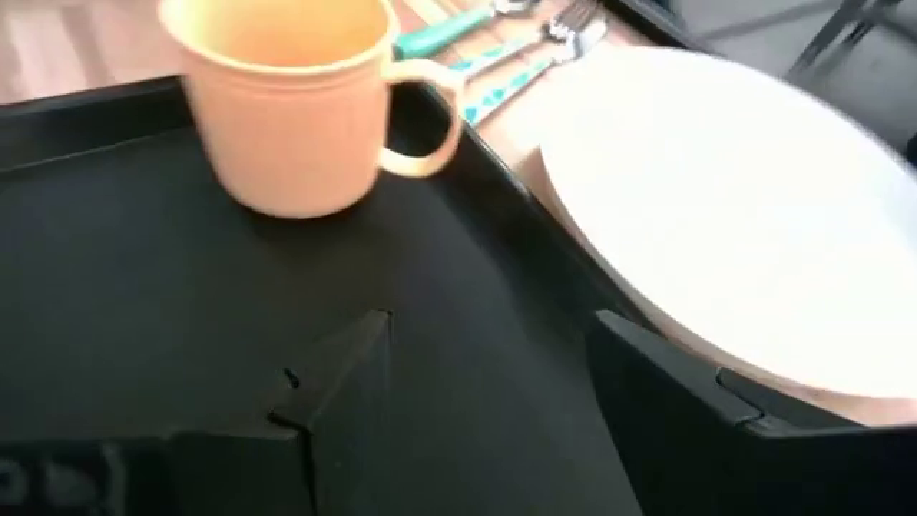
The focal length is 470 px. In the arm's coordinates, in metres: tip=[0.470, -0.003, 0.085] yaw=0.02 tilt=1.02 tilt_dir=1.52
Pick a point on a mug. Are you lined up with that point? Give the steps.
Mug: pixel (294, 99)
Spot straight below the gripper: (457, 451)
Offset right in the image ≈ -0.069 m
Offset up in the image ≈ 0.097 m
Image right, in the arm's axes = (cos(yaw), sin(yaw)) = (cos(0.02), sin(0.02)) = (1.000, 0.020)
Image up, in the arm's axes = (-sin(yaw), cos(yaw)) = (-0.020, 1.000)
Move = offset right × image right + offset up × image up = -0.069 × (1.000, 0.020) + 0.097 × (-0.020, 1.000) = (-0.071, 0.096) m
New position = tip + move = (0.470, -0.003) + (-0.071, 0.096) = (0.399, 0.093) m
Distance to move = √((-0.071)² + 0.096²) = 0.119 m
Lined up (within 0.02 m)? 0.119 ≥ 0.02, so no
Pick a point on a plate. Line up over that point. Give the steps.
Plate: pixel (731, 215)
Spot straight below the gripper: (457, 451)
Offset right in the image ≈ 0.176 m
Offset up in the image ≈ 0.150 m
Image right, in the arm's axes = (cos(yaw), sin(yaw)) = (cos(0.02), sin(0.02)) = (1.000, 0.020)
Image up, in the arm's axes = (-sin(yaw), cos(yaw)) = (-0.020, 1.000)
Move = offset right × image right + offset up × image up = 0.176 × (1.000, 0.020) + 0.150 × (-0.020, 1.000) = (0.173, 0.154) m
New position = tip + move = (0.470, -0.003) + (0.173, 0.154) = (0.643, 0.151) m
Distance to move = √(0.173² + 0.154²) = 0.232 m
Already lined up (within 0.02 m)? 0.232 ≥ 0.02, so no
